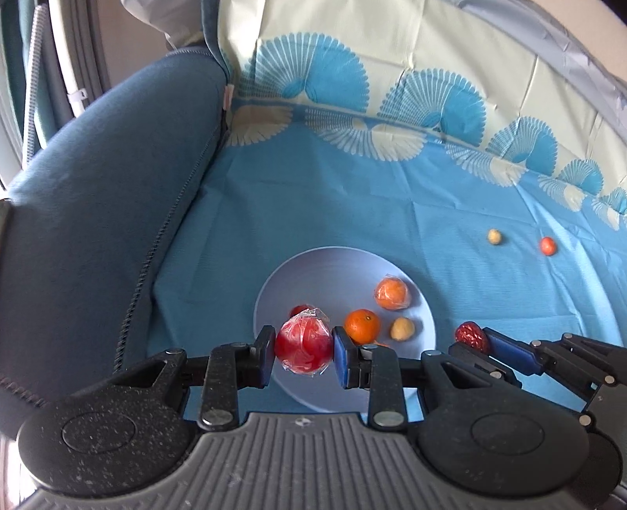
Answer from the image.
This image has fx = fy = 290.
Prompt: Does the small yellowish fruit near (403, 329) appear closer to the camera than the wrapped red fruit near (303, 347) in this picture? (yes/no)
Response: No

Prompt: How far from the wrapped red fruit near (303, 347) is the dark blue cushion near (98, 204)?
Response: 232 mm

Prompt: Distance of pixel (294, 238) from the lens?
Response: 389 mm

